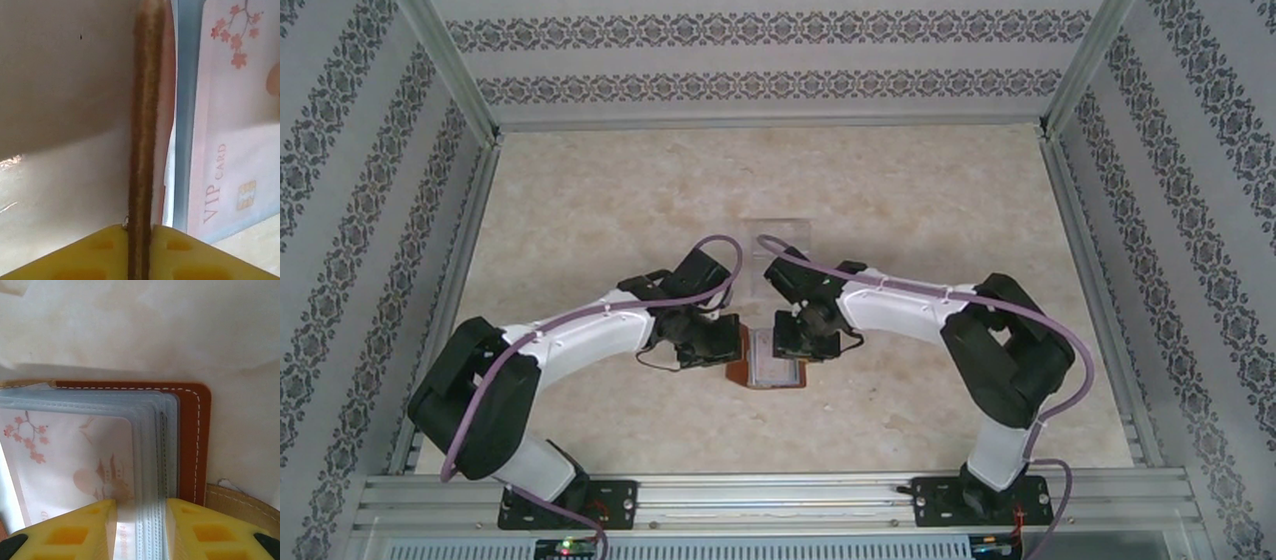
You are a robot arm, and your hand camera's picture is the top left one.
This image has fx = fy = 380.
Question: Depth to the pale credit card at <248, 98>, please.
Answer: The pale credit card at <248, 98> lies at roughly 13 centimeters from the camera.

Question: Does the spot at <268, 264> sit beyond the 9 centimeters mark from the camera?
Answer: Yep.

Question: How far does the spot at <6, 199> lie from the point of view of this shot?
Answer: In camera coordinates, the spot at <6, 199> has a depth of 12 centimeters.

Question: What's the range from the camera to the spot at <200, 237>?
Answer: The range from the camera to the spot at <200, 237> is 14 centimeters.

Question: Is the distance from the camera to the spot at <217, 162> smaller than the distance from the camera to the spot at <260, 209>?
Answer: Yep.

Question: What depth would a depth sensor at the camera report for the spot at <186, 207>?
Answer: The spot at <186, 207> lies at roughly 13 centimeters from the camera.

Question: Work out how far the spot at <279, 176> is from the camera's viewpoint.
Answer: The distance between the lens and the spot at <279, 176> is 15 centimeters.

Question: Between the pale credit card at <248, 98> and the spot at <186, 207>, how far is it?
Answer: The Euclidean distance from the spot at <186, 207> to the pale credit card at <248, 98> measures 4 centimeters.

